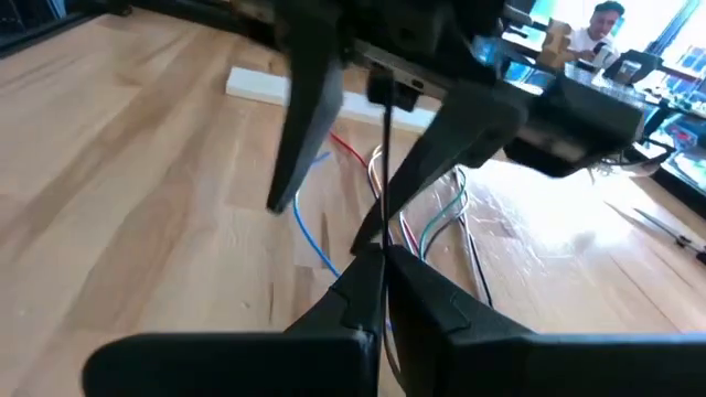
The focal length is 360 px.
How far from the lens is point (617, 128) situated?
12.8 cm

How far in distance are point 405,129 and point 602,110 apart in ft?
0.854

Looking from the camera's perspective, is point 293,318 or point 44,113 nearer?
point 293,318

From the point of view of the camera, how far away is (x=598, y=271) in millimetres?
274

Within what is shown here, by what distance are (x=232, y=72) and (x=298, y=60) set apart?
0.247 m

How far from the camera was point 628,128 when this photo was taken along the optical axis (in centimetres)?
12.8

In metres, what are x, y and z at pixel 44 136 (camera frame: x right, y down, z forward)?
(-0.190, -0.039, 0.218)

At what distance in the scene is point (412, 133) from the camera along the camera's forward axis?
37.9cm

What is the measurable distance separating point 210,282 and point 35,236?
3.21 inches

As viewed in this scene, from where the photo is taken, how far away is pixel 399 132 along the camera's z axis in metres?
0.372

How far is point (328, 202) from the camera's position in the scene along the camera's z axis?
24.6cm

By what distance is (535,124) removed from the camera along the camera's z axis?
0.486 ft

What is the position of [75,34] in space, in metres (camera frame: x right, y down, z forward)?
(-0.266, -0.158, 0.339)

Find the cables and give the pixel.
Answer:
(444, 211)

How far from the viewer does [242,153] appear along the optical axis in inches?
10.39

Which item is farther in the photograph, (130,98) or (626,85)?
(626,85)

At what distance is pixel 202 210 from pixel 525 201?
0.278 meters

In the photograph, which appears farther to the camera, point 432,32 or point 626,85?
point 626,85
